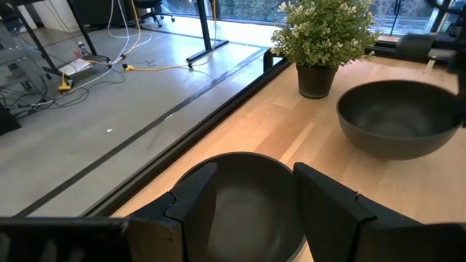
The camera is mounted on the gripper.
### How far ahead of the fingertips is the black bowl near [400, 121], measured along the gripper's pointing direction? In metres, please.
0.274 m or so.

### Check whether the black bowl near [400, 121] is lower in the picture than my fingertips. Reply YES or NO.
NO.

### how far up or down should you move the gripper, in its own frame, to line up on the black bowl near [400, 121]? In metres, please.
It's 0.058 m down in the gripper's frame.

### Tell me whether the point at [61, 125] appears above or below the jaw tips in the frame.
In the frame, the point at [61, 125] is above the jaw tips.

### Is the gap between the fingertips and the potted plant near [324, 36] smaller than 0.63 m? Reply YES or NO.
YES

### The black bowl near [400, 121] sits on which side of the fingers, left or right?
Right, that's it.

